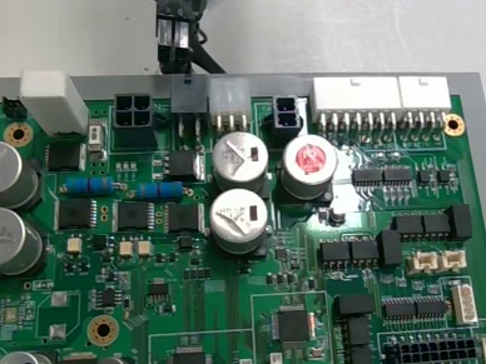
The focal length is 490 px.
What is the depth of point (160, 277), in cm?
15.9
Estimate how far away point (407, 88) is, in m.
0.176
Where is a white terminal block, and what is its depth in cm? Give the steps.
Location: (54, 101)
Edges: (23, 103), (84, 103)
Span in pixels = 84 - 23 = 61 px
Real span: about 1.9 cm
Depth = focal length * real span / span in pixels = 490 * 1.9 / 61 = 15.3 cm
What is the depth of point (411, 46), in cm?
38.3
